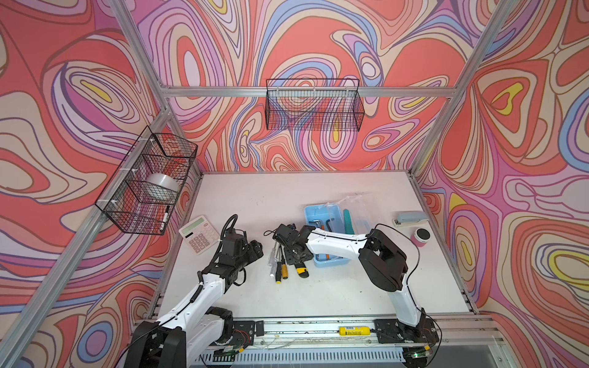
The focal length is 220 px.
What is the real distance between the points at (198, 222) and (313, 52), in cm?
84.0
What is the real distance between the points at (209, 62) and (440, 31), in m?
0.846
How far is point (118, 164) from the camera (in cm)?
67.1
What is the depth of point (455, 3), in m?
0.737
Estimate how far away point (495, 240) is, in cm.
75.0
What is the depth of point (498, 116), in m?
0.747
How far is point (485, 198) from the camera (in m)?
0.797
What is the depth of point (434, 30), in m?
0.790
